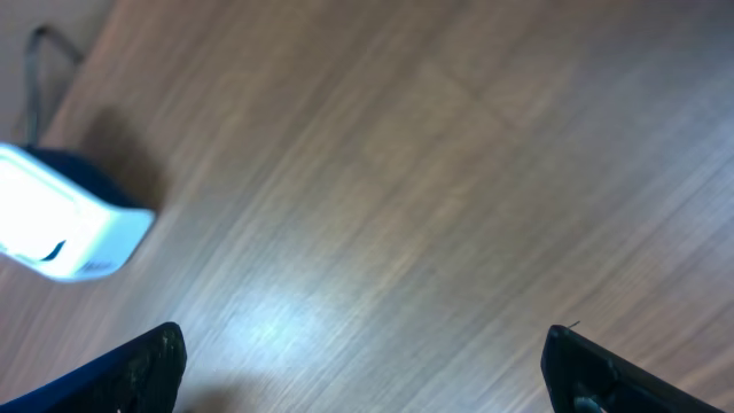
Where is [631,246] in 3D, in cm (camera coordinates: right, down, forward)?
(21.2, 3.2, 29.2)

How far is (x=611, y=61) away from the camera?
28.4 cm

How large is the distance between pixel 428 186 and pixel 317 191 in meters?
0.100

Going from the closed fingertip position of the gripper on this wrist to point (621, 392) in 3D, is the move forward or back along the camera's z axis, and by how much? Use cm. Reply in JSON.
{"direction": "back", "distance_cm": 2.8}

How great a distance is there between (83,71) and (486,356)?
483 mm

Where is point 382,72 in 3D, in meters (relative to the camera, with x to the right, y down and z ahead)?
(0.016, -0.114, 0.319)

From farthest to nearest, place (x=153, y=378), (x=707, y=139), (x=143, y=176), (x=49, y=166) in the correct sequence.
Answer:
1. (x=143, y=176)
2. (x=49, y=166)
3. (x=707, y=139)
4. (x=153, y=378)

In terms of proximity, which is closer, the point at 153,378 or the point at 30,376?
the point at 153,378

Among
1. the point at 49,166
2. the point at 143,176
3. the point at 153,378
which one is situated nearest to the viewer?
the point at 153,378

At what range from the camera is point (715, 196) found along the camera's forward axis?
0.278 metres

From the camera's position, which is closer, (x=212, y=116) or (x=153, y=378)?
(x=153, y=378)

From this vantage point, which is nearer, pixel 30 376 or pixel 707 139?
pixel 707 139

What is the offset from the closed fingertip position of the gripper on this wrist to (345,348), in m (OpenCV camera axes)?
(-0.016, 0.099, 0.253)

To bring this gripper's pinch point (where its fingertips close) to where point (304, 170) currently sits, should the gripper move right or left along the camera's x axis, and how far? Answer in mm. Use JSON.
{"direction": "left", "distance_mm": 54}

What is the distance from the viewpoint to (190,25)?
351 mm

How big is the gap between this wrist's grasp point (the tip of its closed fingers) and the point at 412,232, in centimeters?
23.5

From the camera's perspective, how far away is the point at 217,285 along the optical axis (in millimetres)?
369

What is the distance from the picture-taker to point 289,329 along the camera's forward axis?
1.172 feet

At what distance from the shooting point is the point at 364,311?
0.341 meters

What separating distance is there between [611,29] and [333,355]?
0.359 m

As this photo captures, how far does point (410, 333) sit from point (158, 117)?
0.319m

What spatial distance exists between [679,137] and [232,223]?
0.382 metres

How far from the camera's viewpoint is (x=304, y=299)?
1.153 ft

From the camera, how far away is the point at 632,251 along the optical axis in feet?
0.958

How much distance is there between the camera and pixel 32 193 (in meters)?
0.311

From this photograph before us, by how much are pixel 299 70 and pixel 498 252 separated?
23.6 centimetres

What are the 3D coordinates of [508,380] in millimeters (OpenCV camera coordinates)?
(126, 151, 320)
